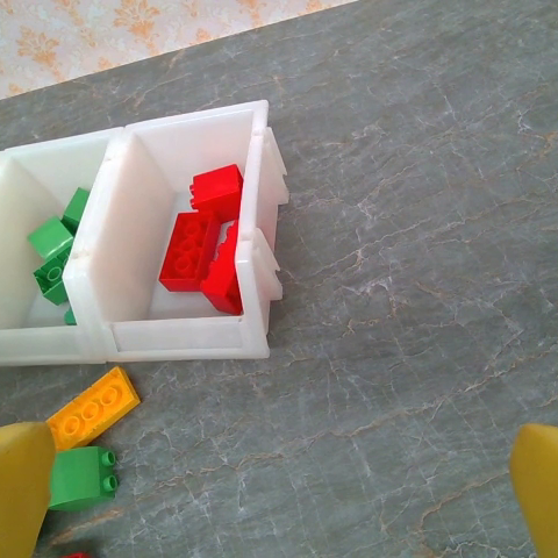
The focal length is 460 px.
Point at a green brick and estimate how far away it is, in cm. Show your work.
Location: (51, 237)
Opposite edges: (37, 250), (67, 228)
Apparent span = sqrt((67 - 37)**2 + (250 - 228)**2) = 37 px
Physical span ~ 3.2 cm
Distance = focal length * physical span / apparent span = 460 * 3.2 / 37 = 39.8 cm
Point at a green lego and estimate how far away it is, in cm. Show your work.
Location: (83, 479)
Opposite edges: (83, 448), (83, 508)
Apparent span = 508 - 448 = 60 px
Physical span ~ 3.7 cm
Distance = focal length * physical span / apparent span = 460 * 3.7 / 60 = 28.4 cm
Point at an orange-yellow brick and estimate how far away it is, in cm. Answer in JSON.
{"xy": [106, 401], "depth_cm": 31.9}
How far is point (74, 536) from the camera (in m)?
0.288
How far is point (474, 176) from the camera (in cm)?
34.7
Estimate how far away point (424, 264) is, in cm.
32.0
